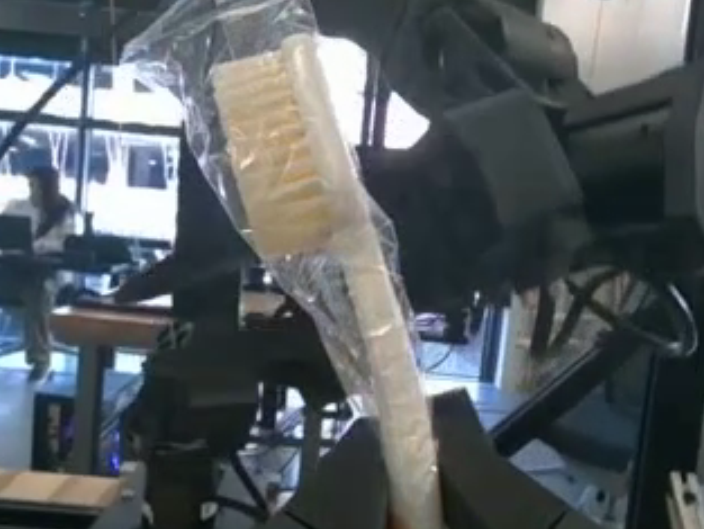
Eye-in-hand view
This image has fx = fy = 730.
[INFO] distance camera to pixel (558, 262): 9.0 inches
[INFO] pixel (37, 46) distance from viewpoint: 175.5 inches
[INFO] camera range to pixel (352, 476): 3.2 inches
